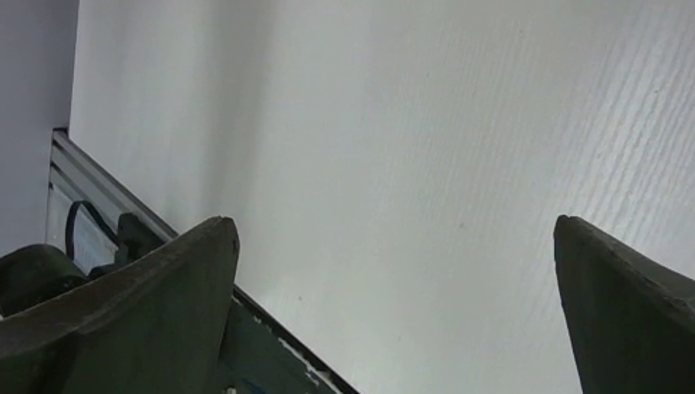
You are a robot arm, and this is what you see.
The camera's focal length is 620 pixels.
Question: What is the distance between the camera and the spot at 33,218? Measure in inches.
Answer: Around 33.0 in.

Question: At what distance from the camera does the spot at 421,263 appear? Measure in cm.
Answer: Around 38.3 cm.

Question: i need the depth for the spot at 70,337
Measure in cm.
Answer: 8.2 cm from the camera.

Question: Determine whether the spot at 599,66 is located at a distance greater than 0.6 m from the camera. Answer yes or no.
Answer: No

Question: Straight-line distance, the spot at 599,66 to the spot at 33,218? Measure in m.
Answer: About 0.770 m apart.

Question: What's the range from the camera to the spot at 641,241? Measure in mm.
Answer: About 281 mm from the camera.

